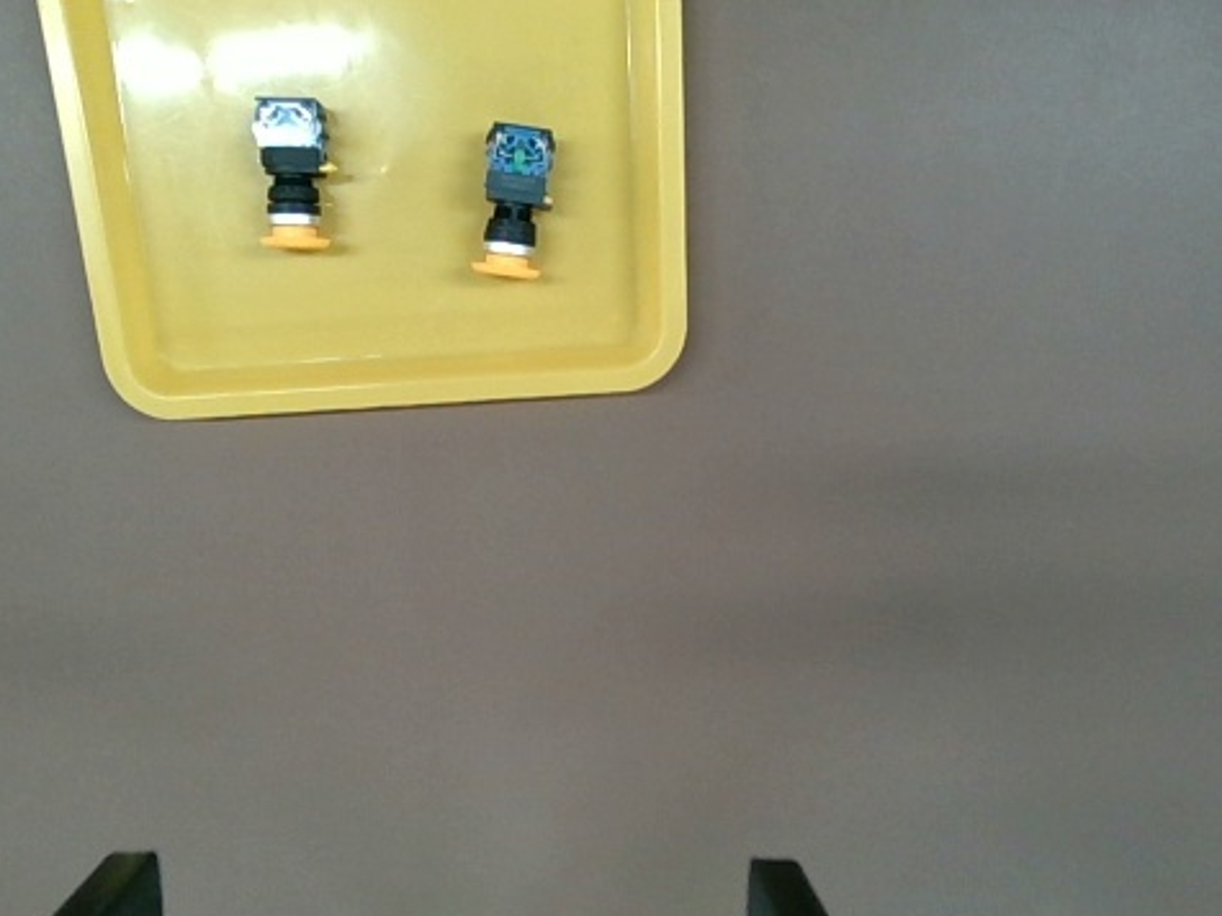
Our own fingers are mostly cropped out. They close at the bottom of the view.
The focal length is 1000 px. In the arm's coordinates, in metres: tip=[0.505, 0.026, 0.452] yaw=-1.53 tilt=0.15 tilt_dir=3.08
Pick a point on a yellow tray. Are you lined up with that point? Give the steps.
Yellow tray: pixel (397, 389)
Spot straight below the gripper: (516, 421)
Error right in the image ≈ -0.069 m
Error up in the image ≈ 0.023 m
Image right, in the arm's axes = (cos(yaw), sin(yaw)) = (cos(-1.53), sin(-1.53)) = (0.041, -0.999)
Image up, in the arm's axes = (-sin(yaw), cos(yaw)) = (0.999, 0.041)
Move = error right × image right + error up × image up = -0.069 × (0.041, -0.999) + 0.023 × (0.999, 0.041) = (0.020, 0.070) m
Target = tip + move = (0.505, 0.026) + (0.020, 0.070) = (0.525, 0.096) m
Length of the move = √(0.020² + 0.070²) = 0.073 m
Lined up (within 0.02 m)? 0.073 ≥ 0.02, so no
